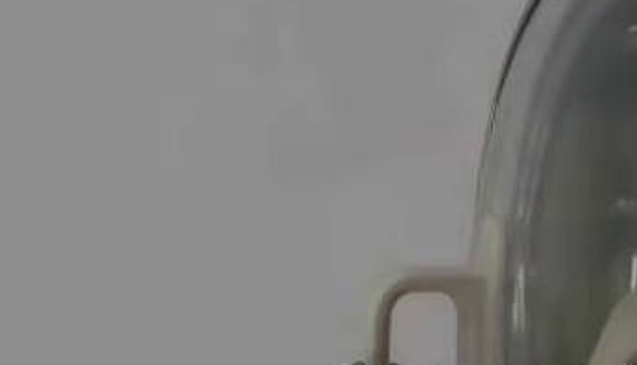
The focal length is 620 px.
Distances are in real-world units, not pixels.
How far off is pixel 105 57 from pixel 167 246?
0.579 ft

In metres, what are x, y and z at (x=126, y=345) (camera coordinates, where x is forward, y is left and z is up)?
(0.528, 0.166, -0.141)

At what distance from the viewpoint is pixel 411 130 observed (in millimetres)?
549

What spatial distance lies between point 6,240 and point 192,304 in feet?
0.565

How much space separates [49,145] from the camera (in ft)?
1.811

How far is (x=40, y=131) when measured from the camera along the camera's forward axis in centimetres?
55.4

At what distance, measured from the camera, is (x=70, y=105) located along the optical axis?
1.823 feet

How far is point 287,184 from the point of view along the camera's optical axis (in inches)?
21.37

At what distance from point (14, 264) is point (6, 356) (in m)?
0.079

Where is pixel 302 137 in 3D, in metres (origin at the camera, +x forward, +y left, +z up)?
(0.548, 0.014, 0.039)

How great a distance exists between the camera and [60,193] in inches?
21.51

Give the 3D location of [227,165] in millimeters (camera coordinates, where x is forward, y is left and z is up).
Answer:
(545, 79, 14)

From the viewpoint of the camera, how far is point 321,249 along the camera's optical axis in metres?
0.535

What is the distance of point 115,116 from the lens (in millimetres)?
553

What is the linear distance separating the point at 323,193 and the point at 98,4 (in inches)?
10.26

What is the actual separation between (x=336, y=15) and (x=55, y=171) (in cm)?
28.3

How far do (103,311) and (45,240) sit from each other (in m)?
0.081

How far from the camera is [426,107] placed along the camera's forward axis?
552 mm
